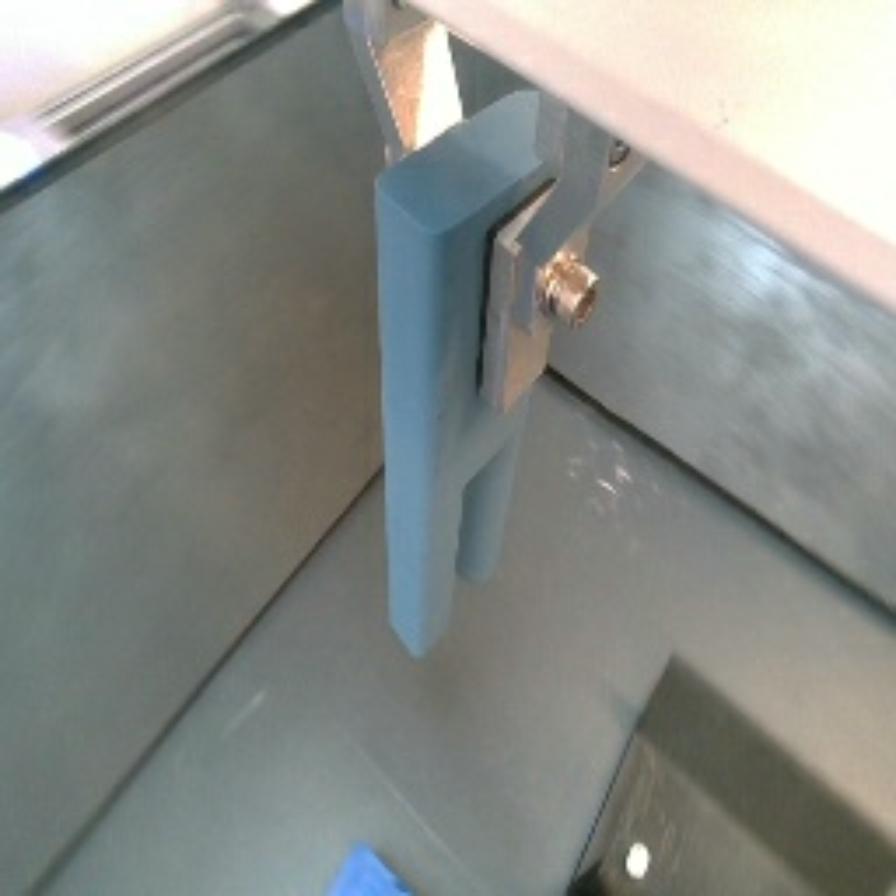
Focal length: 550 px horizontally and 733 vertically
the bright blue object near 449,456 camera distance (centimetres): 17
